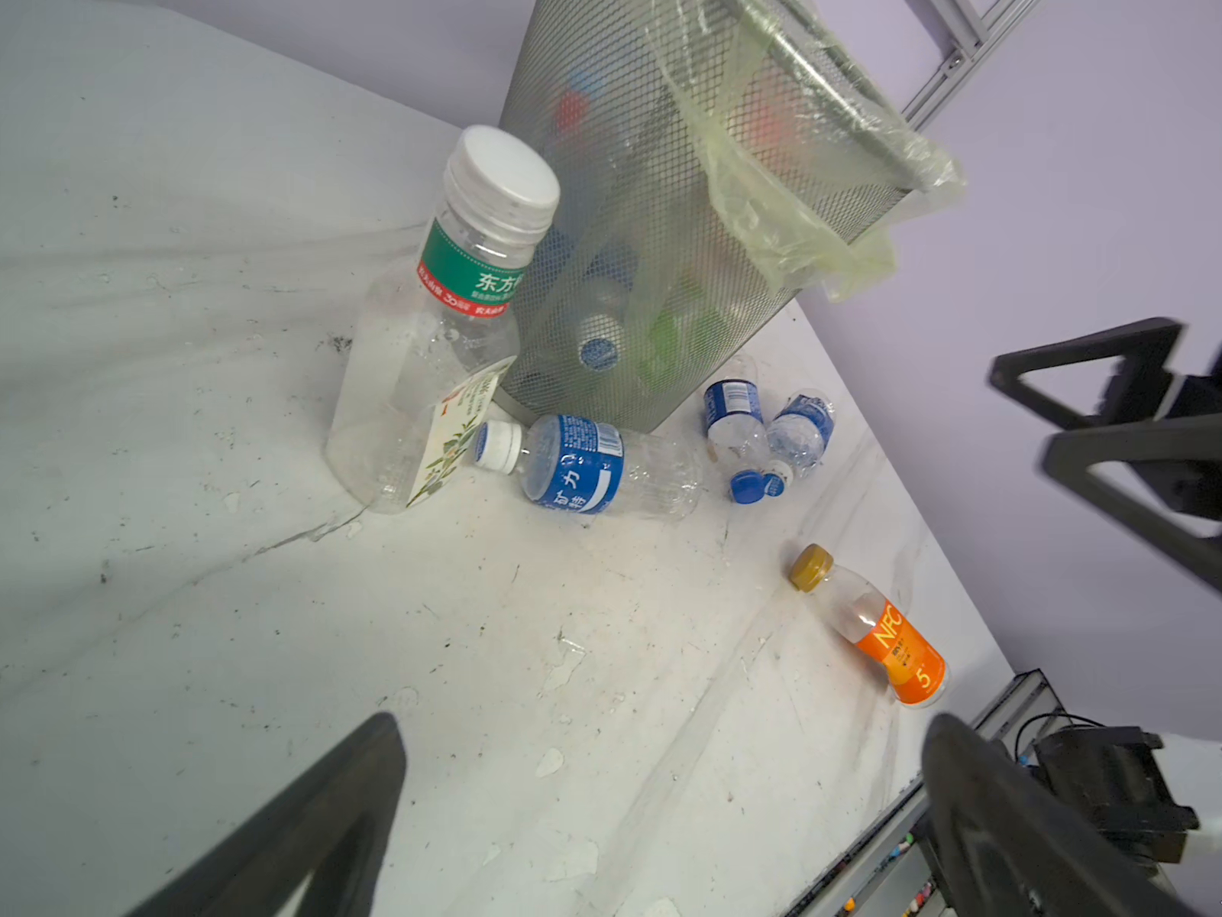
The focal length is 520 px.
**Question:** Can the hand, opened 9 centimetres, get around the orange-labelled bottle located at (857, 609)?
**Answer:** Yes.

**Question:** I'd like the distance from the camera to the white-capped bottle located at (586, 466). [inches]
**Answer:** 13.2 inches.

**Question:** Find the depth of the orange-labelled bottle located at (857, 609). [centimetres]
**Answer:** 46.0 centimetres.

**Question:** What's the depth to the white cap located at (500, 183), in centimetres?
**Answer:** 18.5 centimetres.

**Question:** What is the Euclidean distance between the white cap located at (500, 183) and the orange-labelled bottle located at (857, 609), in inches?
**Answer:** 16.6 inches.

